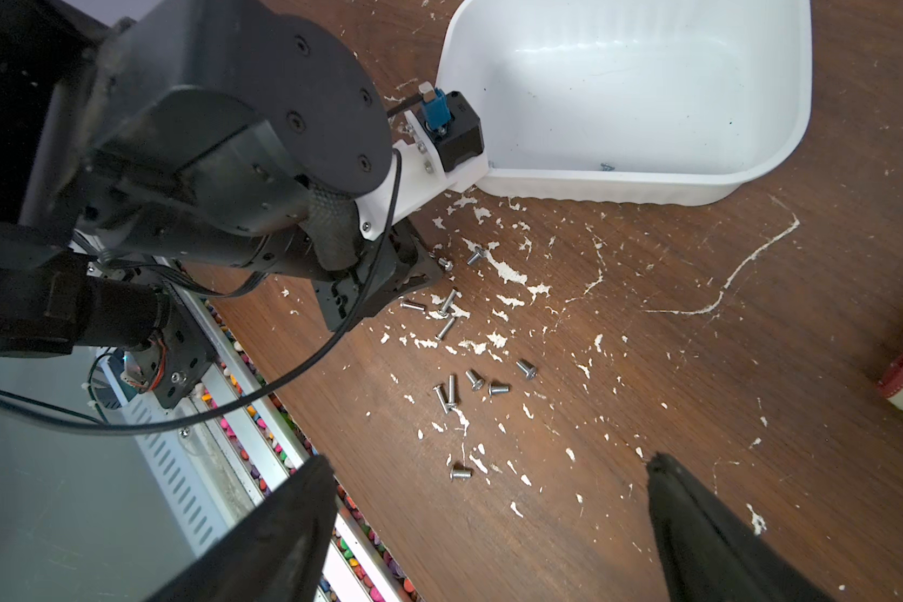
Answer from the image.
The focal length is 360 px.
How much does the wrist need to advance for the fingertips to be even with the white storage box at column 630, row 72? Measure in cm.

29

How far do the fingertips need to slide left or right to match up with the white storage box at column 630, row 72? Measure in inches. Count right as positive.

5

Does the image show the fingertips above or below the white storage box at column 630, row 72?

below

